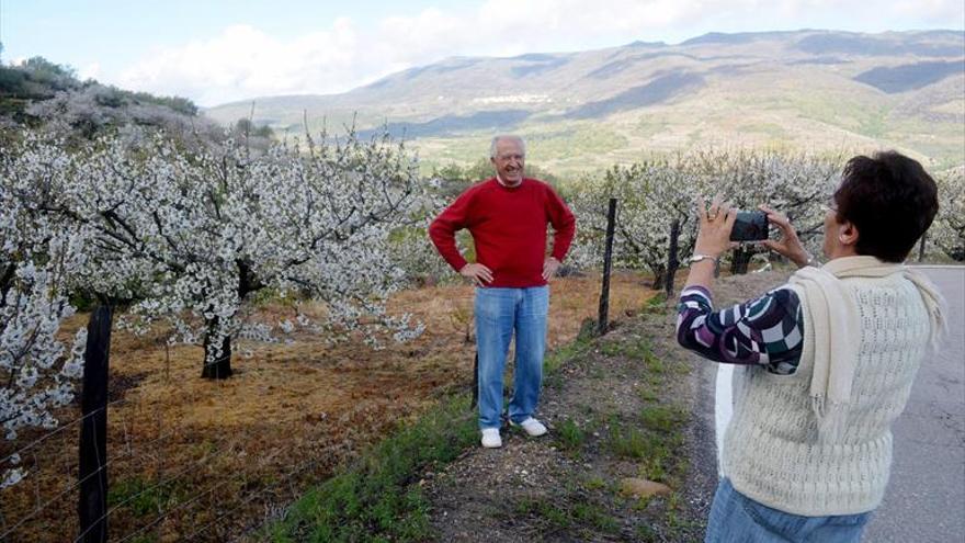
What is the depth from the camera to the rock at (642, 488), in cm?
465.2
